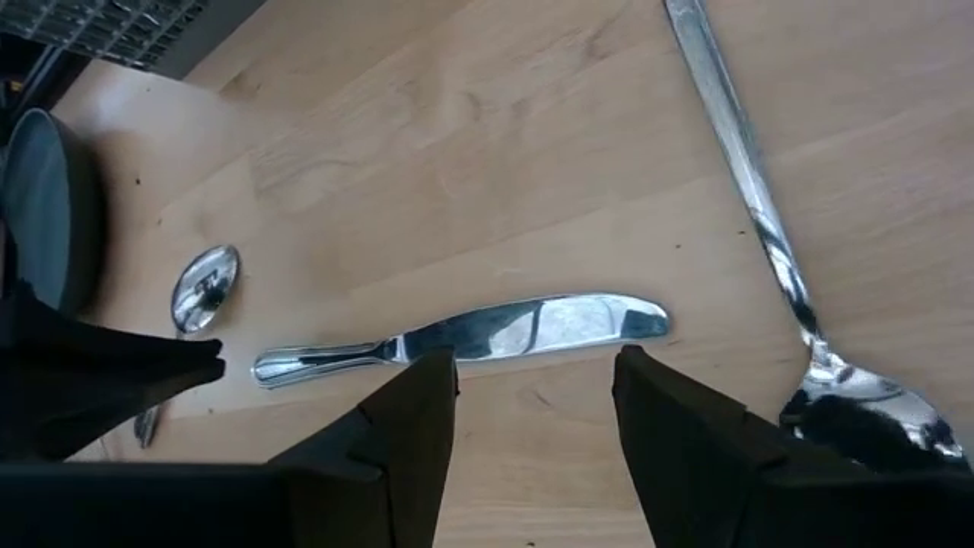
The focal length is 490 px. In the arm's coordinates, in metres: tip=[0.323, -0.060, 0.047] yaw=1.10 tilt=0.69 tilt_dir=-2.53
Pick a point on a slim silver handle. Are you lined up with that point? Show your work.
Slim silver handle: at (746, 143)
Where the gripper would land if lowered vertically: (624, 329)
Gap right in the picture ~ 0.032 m
Gap up in the picture ~ 0.052 m
Picture right, in the arm's axes = (cos(yaw), sin(yaw)) = (cos(1.10), sin(1.10)) = (0.454, 0.891)
Picture up, in the arm's axes = (-sin(yaw), cos(yaw)) = (-0.891, 0.454)
Move = gap right * picture right + gap up * picture up = 0.032 * (0.454, 0.891) + 0.052 * (-0.891, 0.454) = (-0.032, 0.052) m
New position = tip + move = (0.323, -0.060) + (-0.032, 0.052) = (0.291, -0.008) m
Length of the move = sqrt((-0.032)**2 + 0.052**2) = 0.061 m
Lined up (within 0.02 m)? 0.061 >= 0.02, so no
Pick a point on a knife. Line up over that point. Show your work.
Knife: at (563, 321)
Where the gripper would land if lowered vertically: (624, 329)
Gap right in the picture ~ -0.021 m
Gap up in the picture ~ 0.001 m
Picture right, in the arm's axes = (cos(yaw), sin(yaw)) = (cos(1.10), sin(1.10)) = (0.454, 0.891)
Picture up, in the arm's axes = (-sin(yaw), cos(yaw)) = (-0.891, 0.454)
Move = gap right * picture right + gap up * picture up = -0.021 * (0.454, 0.891) + 0.001 * (-0.891, 0.454) = (-0.010, -0.018) m
New position = tip + move = (0.323, -0.060) + (-0.010, -0.018) = (0.313, -0.078) m
Length of the move = sqrt((-0.010)**2 + (-0.018)**2) = 0.021 m
Lined up already (within 0.02 m)? 0.021 >= 0.02, so no
